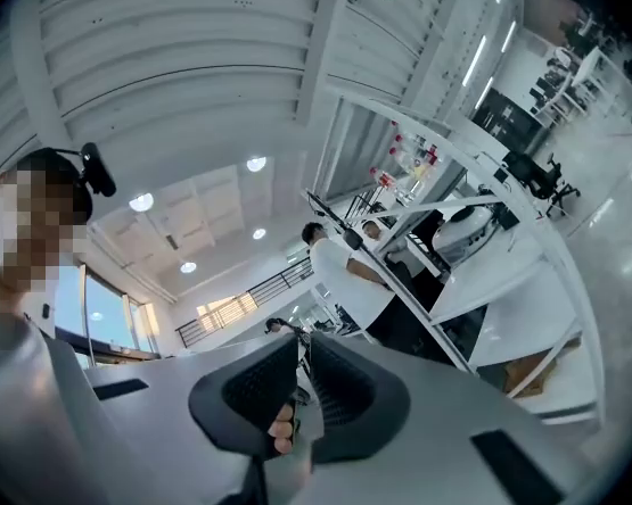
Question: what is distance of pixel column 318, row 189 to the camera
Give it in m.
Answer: The camera is 0.964 meters from pixel column 318, row 189.

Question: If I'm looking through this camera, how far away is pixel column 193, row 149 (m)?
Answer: Approximately 0.929 meters.

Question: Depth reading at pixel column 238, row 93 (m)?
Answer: I'd say 0.953 meters.

